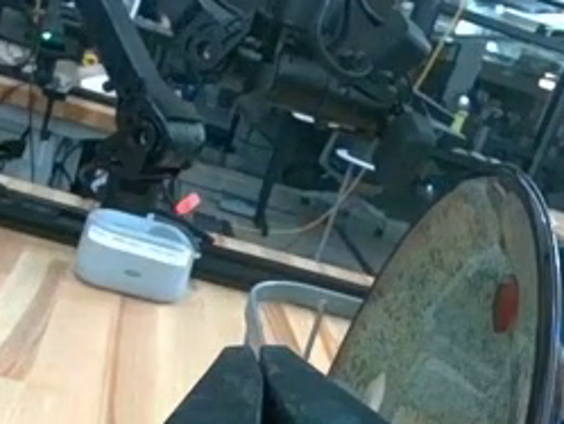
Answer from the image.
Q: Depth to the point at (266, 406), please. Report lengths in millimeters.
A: Somewhere near 86 mm.
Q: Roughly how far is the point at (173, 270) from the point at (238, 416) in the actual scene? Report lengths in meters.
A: Roughly 0.579 m in a straight line.
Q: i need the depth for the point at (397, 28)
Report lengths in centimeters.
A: Roughly 66.1 cm from the viewpoint.
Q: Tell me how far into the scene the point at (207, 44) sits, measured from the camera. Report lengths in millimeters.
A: Roughly 670 mm.
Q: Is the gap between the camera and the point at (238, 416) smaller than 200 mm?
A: yep
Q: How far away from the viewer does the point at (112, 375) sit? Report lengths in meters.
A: That's 0.503 m.
